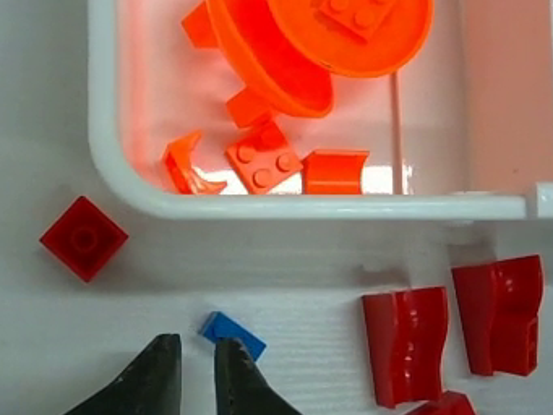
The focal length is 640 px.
**Along the camera's left-right direction, which way would the small red lego brick at (85,239) have to move to get closer to the small red curved plastic brick at (498,292): left or right?**
right

**Camera's view: is leftward or rightward the way to push the small red lego brick at (85,239) so it ends up touching the small red curved plastic brick at (498,292)?**
rightward

